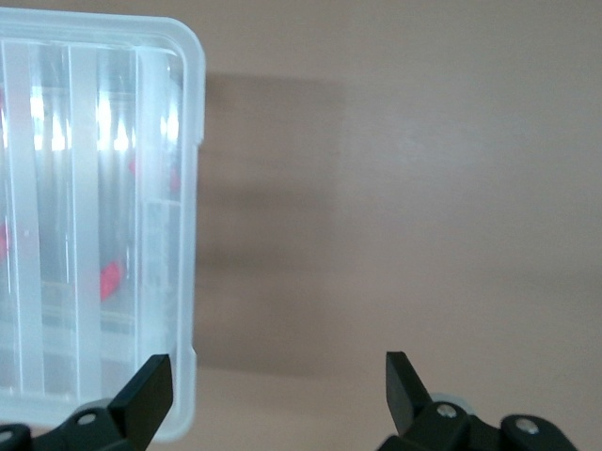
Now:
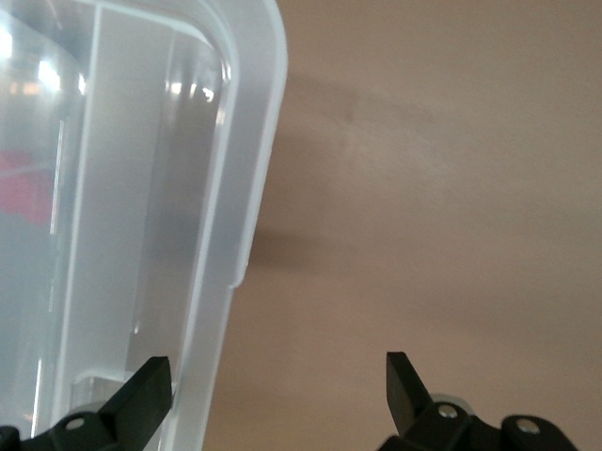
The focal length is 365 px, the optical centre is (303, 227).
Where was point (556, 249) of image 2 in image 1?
[490, 161]
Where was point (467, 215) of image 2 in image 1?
[424, 148]
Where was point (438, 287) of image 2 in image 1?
[415, 199]
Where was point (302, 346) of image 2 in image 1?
[333, 251]
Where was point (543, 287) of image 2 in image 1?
[487, 188]
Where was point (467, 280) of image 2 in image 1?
[433, 191]
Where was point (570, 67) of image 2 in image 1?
[471, 45]
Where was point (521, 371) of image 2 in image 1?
[485, 250]
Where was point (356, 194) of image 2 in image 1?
[351, 146]
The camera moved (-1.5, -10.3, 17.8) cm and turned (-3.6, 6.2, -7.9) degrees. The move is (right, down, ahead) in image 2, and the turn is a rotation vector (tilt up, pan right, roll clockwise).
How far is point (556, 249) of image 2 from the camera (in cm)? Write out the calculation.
Same point in image 1: (490, 161)
Lens distortion: small
With the camera's turn undone = (490, 161) rotated by (3.6, -6.2, 7.9) degrees = (453, 164)
Shift in x = 453 - 556 = -103 px
Pixels from centre = 453 - 303 = 150 px
Depth = (focal length * move right - pixels from centre * move ahead) / shift = (365 * (-1.5) - 150 * 17.8) / (-103) = (-547.5 - 2670) / (-103) = -3217.5 / (-103) = 31.2 cm
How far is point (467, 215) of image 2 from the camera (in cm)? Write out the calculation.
Same point in image 1: (424, 148)
Lens distortion: small
With the camera's turn undone = (424, 148) rotated by (3.6, -6.2, 7.9) degrees = (394, 141)
Shift in y = 141 - 215 = -74 px
Pixels from centre = 141 - 227 = -86 px
Depth = (focal length * move down - pixels from centre * move ahead) / shift = (365 * (-10.3) - (-86) * 17.8) / (-74) = (-3759.5 - (-1530.8)) / (-74) = -2228.7 / (-74) = 30.1 cm
